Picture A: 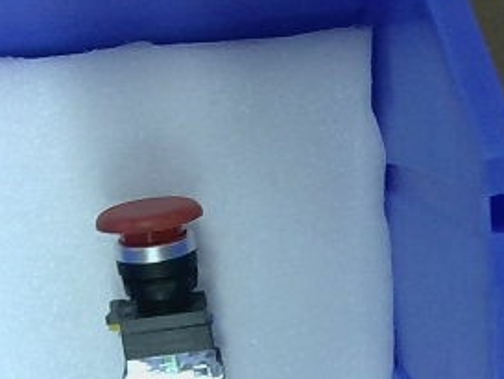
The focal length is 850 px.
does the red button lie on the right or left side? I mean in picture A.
Left
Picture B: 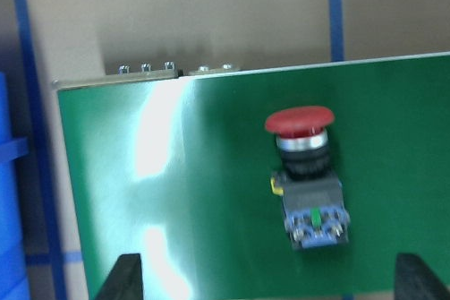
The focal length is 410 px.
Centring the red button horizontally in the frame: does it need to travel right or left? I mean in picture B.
Left
